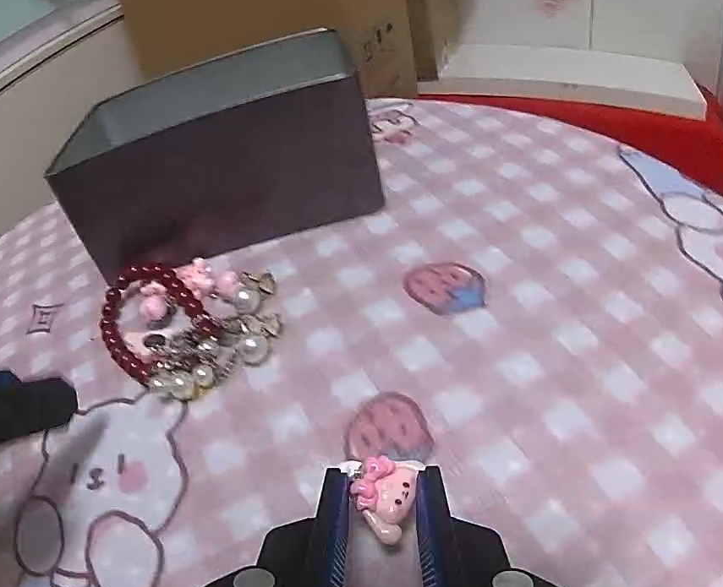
> The surface at (216, 560): more than 27cm from the lens or not?
A. Yes
B. No
B. No
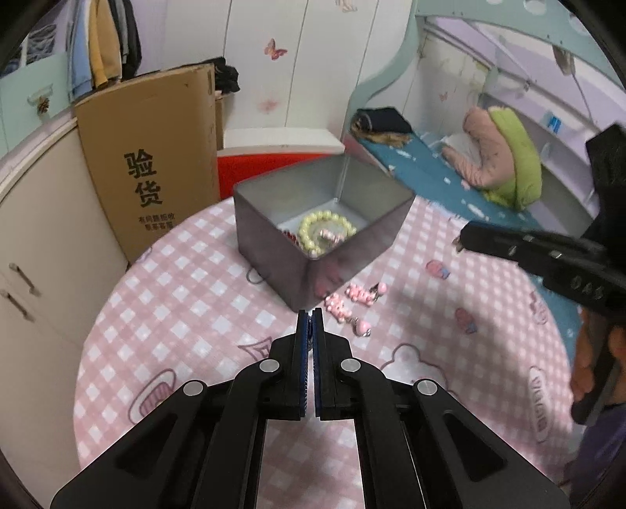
> The surface at (349, 164): more than 19cm from the lens or not?
A. Yes
B. No
A. Yes
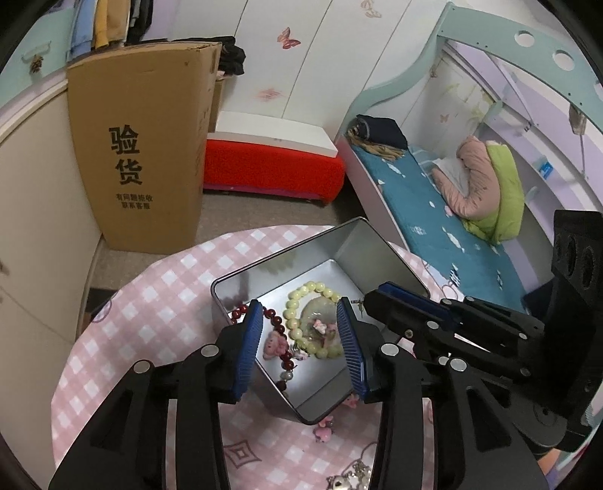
> The surface at (316, 71): more than 230cm from the lens or not?
A. No
B. Yes
A. No
